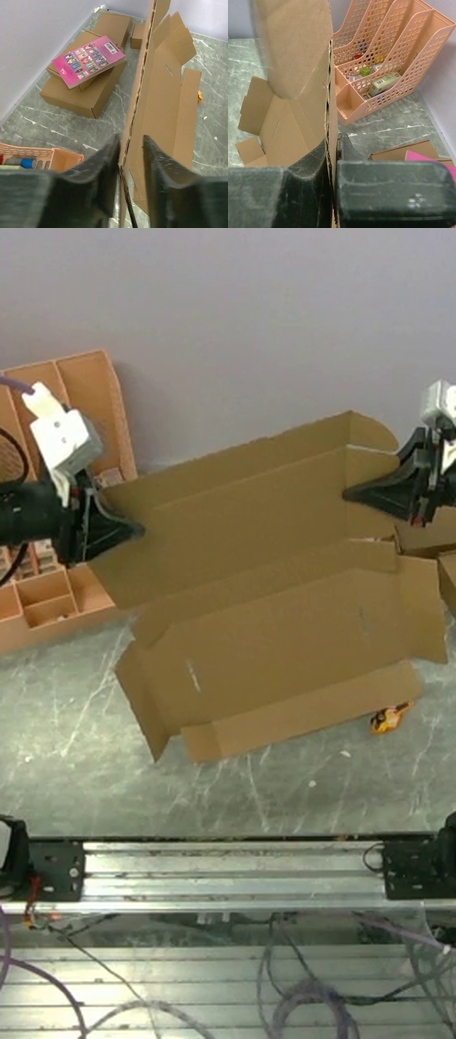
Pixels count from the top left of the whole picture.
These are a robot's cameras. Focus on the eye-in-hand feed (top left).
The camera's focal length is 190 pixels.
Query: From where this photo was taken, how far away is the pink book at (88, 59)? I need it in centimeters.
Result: 57.5 cm.
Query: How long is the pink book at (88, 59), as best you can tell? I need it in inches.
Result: 7.9 in.
